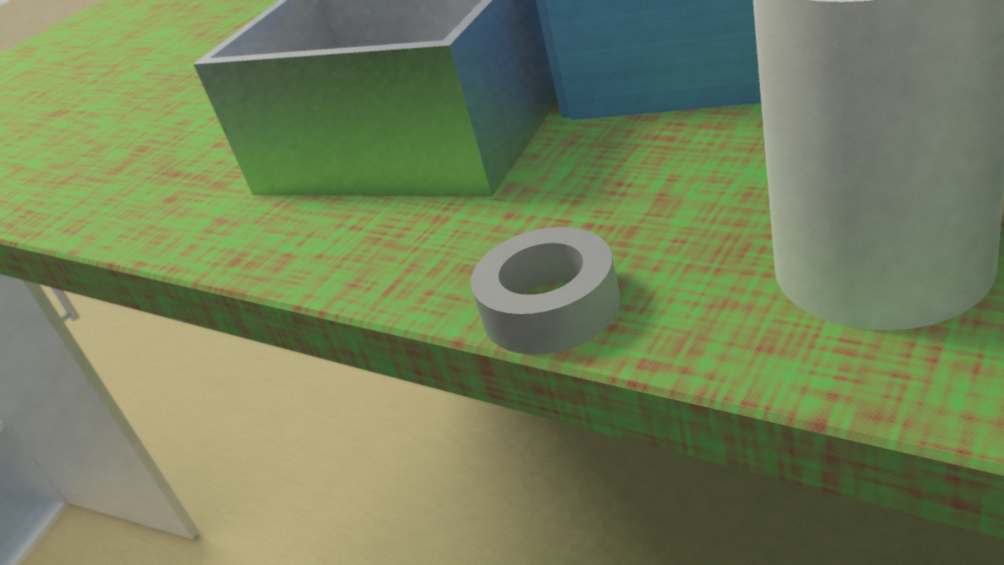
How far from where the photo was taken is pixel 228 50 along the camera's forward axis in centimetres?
46.6

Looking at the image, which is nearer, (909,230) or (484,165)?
(909,230)

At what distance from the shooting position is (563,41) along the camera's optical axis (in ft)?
1.484

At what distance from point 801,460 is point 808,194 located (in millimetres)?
83

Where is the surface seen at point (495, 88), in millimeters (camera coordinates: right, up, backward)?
(-3, 90, -432)

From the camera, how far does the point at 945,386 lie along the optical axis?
0.278m

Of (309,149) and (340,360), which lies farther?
(309,149)

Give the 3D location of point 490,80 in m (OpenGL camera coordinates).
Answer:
(-0.005, 0.093, -0.427)

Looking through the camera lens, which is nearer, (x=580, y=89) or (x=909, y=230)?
(x=909, y=230)

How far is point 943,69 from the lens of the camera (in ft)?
0.819

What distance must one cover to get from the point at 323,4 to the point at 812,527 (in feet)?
2.727

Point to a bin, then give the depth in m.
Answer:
(381, 96), 0.421 m

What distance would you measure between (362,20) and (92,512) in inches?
43.75

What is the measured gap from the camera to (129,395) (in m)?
1.595

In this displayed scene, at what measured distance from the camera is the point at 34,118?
2.251ft

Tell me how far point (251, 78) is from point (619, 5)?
0.582 feet

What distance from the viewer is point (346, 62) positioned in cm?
41.7

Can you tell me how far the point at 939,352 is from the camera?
0.951ft
